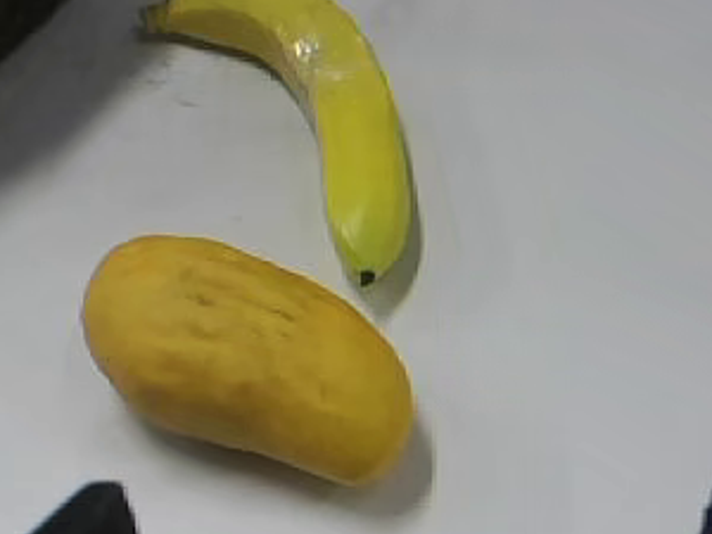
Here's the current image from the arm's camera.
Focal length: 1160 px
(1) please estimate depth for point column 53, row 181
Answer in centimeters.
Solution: It's 45.4 centimeters away.
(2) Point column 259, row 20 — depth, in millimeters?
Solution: I'd say 474 millimeters.
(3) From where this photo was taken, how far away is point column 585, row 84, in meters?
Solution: Approximately 0.487 meters.
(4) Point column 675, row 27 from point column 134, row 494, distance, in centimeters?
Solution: About 30.9 centimeters, straight-line.
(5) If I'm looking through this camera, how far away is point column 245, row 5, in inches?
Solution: Estimated at 18.9 inches.
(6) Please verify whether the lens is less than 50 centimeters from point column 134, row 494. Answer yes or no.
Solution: yes
